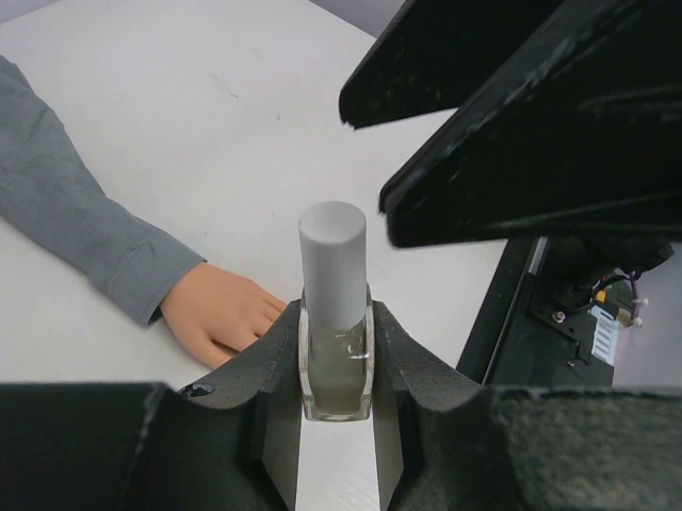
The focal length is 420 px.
How far would I have to move to get from the bottle seen at [337, 314] to the white cap seen at [333, 228] in a straight line (centimeters)? Spell it out.
two centimetres
Need depth of the bottle from the camera. Answer in centimeters. Spell it out.
ten centimetres
